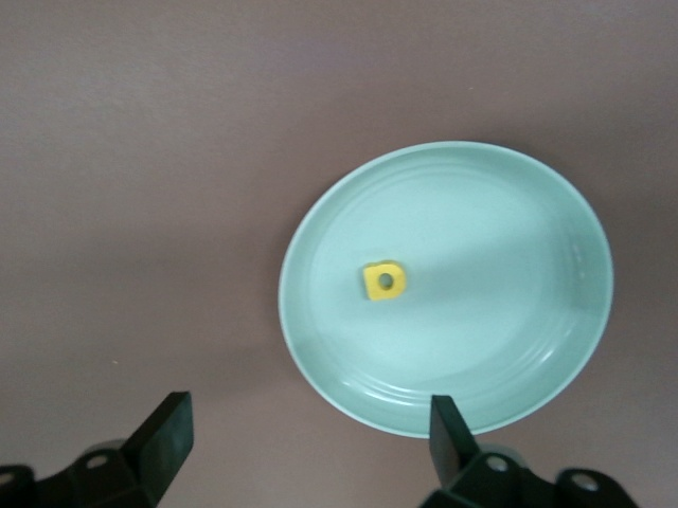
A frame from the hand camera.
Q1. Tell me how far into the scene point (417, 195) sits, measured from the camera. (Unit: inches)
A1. About 9.5 in.

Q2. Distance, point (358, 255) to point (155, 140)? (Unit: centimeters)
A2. About 14.2 cm.

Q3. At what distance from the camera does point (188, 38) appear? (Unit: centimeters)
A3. About 22.7 cm.

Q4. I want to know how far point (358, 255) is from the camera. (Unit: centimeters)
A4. About 25.6 cm.

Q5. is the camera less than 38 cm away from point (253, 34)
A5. Yes.

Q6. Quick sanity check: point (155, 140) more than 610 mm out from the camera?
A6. No.

